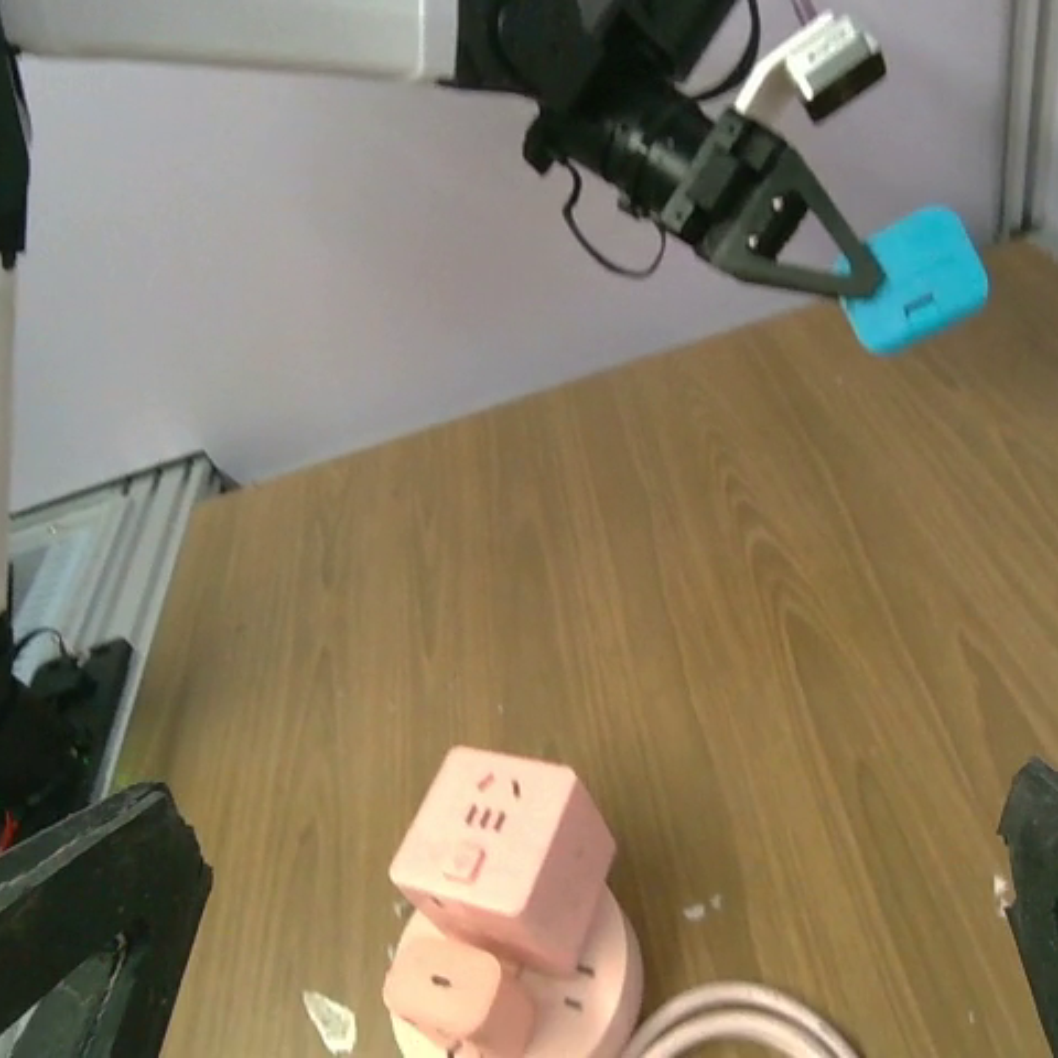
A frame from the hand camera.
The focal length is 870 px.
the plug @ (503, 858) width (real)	8 cm
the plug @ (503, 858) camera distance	31 cm
